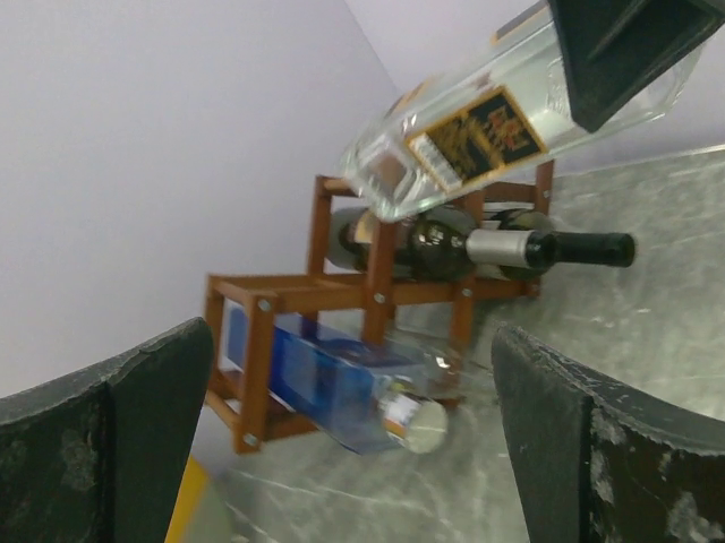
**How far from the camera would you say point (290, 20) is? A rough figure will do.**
0.72 metres

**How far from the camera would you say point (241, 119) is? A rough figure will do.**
0.67 metres

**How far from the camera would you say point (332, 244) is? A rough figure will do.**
0.55 metres

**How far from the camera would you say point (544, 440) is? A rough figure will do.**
0.10 metres

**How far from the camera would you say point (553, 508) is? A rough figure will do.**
0.10 metres

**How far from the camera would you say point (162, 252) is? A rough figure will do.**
0.60 metres

